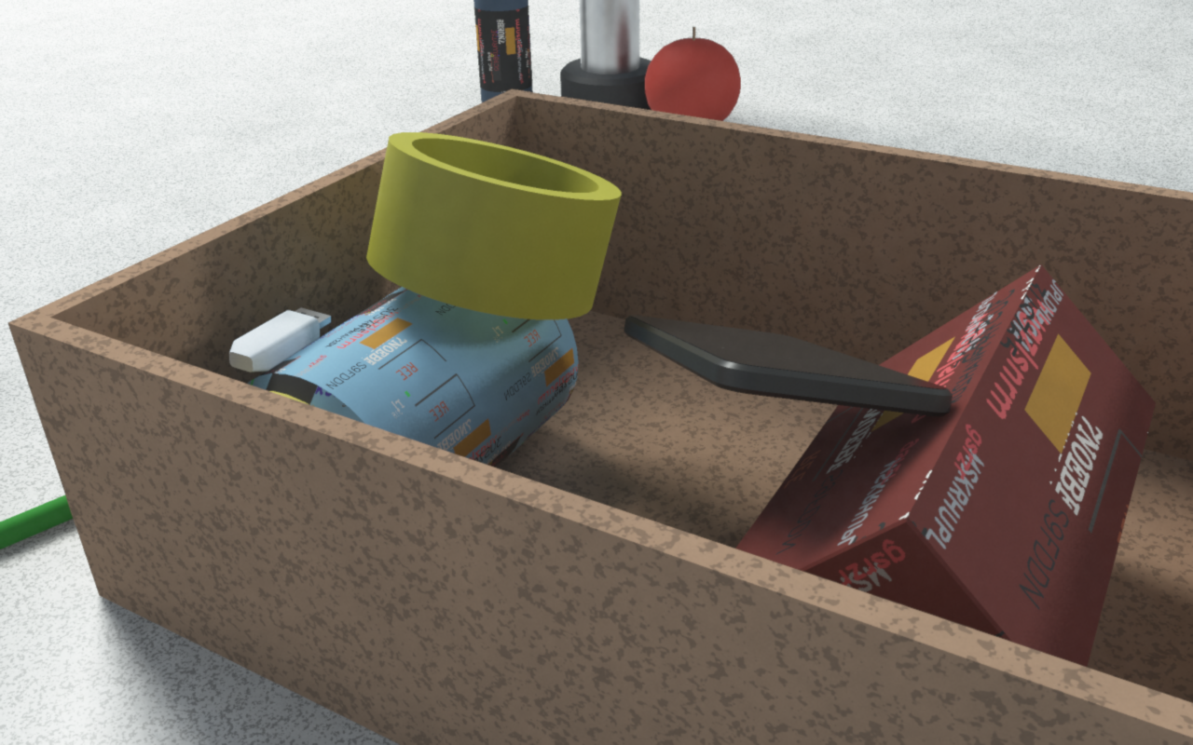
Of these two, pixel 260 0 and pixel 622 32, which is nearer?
pixel 622 32

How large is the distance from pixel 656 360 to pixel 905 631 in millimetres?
341

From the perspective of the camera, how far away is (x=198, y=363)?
42.7cm

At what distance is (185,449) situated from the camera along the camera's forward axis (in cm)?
34.3

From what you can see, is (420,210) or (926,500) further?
(420,210)

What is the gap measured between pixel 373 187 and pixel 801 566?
11.15 inches

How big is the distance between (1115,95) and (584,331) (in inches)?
24.38

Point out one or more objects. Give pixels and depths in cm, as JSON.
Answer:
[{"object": "plug", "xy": [277, 340], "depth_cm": 40.4}]

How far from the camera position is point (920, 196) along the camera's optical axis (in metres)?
0.49

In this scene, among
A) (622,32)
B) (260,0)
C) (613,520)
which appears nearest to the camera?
(613,520)

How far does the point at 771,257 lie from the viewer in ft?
1.77

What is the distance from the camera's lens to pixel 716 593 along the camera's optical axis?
0.830 feet

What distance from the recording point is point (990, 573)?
0.28 meters

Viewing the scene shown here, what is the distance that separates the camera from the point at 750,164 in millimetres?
523

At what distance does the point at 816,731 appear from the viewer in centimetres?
25.7

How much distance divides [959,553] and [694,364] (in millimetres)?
97

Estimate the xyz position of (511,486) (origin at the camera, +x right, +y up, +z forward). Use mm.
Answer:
(-22, -29, 279)

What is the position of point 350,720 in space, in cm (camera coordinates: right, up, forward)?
(-8.3, -11.7, 36.8)
